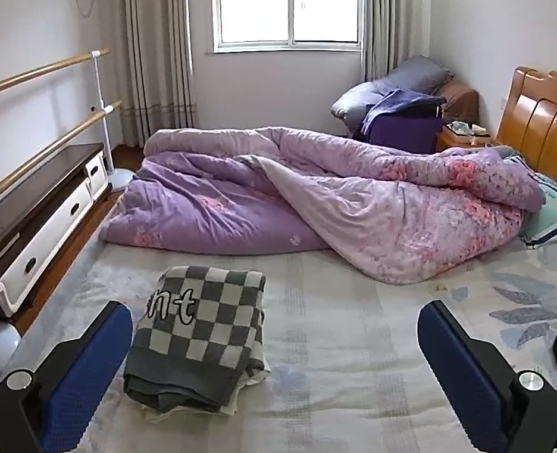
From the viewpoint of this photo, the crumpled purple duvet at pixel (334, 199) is 1.23 m away.
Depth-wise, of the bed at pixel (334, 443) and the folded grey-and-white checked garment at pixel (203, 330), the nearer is the bed.
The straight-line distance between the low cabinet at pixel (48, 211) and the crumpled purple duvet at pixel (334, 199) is 1.65 m.
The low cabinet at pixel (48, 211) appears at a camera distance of 1.82 m.
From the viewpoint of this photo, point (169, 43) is 2.99 m away.
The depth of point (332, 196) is 1.24 m.
